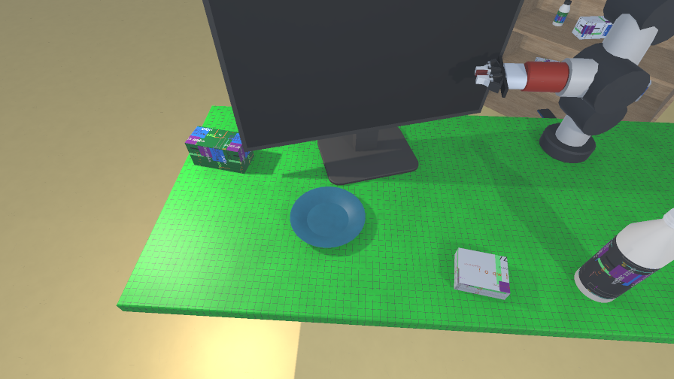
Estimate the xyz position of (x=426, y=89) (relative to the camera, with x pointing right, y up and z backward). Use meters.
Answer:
(0.193, 0.214, -0.748)

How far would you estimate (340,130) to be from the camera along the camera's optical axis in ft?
2.54

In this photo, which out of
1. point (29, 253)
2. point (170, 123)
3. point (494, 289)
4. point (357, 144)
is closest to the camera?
point (494, 289)

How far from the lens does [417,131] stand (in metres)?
0.91

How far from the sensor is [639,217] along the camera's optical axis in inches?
28.96

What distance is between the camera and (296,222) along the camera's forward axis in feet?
2.33

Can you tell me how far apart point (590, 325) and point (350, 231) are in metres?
0.44

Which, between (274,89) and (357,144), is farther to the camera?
(357,144)

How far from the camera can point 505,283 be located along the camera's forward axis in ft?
2.00

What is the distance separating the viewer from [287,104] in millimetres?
689

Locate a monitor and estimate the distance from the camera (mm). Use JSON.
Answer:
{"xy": [354, 72], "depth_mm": 672}

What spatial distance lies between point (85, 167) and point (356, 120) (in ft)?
5.30

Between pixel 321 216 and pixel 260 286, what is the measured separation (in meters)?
0.19

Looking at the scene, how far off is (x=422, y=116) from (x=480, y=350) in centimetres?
85.8

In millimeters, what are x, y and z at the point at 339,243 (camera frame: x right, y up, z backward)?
(5, -104, -675)

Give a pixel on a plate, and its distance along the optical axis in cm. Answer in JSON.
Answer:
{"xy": [327, 216], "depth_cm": 73.0}

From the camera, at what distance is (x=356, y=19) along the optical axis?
595mm

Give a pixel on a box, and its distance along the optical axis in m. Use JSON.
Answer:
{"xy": [481, 274], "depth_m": 0.620}

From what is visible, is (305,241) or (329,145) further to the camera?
(329,145)

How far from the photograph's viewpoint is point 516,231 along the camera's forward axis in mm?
713
